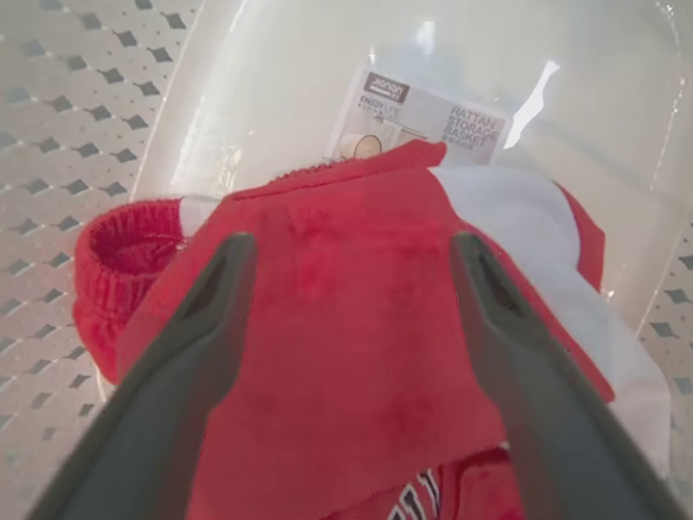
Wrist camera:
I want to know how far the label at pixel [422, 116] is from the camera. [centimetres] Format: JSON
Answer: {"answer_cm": 18.1}
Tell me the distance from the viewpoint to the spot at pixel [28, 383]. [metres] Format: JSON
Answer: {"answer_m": 0.185}
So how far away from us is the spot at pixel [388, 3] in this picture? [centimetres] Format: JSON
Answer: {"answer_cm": 17.4}
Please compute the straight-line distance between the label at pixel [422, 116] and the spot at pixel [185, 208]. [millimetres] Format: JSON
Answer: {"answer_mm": 94}
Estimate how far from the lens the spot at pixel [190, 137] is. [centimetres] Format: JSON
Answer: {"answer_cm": 19.0}
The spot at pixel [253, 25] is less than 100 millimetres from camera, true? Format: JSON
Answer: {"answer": false}
